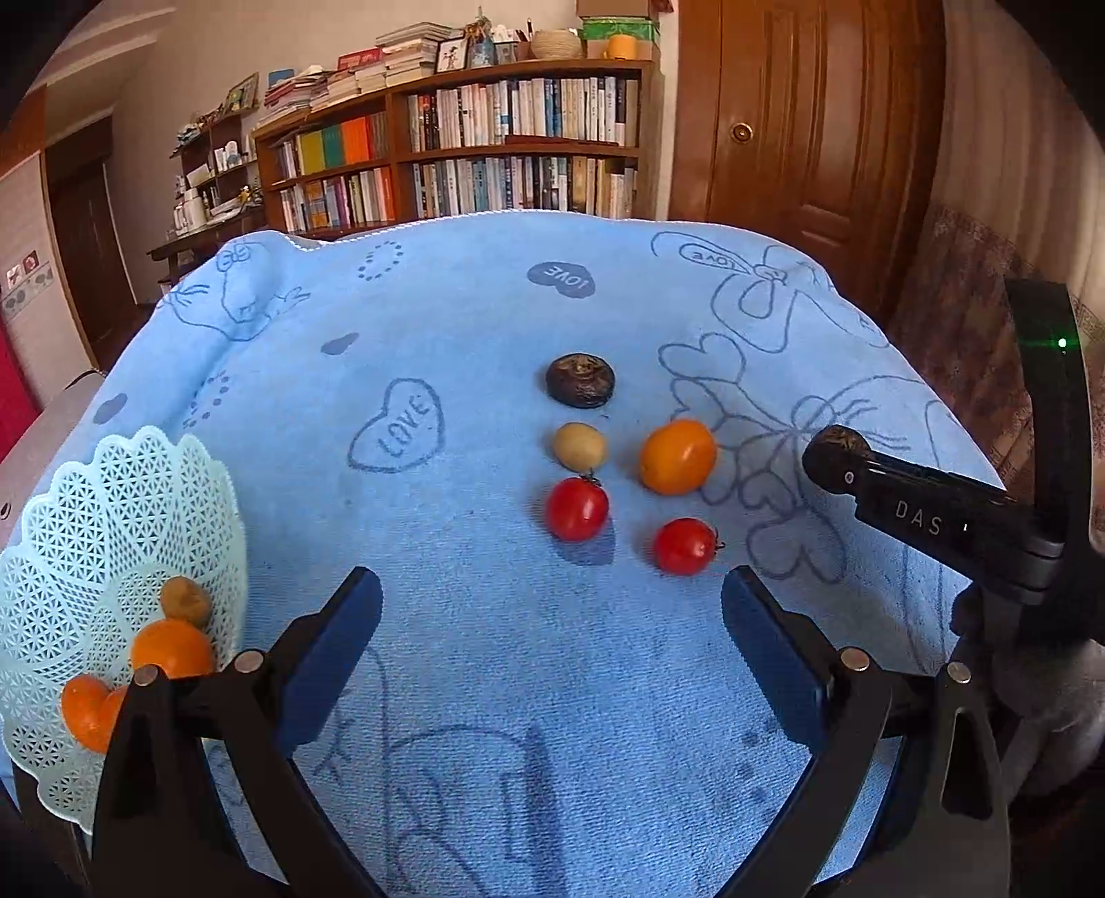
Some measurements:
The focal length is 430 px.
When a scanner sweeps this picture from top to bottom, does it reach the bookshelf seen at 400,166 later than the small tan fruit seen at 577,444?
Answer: no
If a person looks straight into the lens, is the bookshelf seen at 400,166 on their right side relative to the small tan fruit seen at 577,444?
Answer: yes
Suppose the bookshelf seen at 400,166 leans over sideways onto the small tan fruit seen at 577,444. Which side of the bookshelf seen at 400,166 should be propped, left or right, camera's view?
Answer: right
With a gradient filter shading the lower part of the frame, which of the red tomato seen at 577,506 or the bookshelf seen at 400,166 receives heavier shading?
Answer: the red tomato
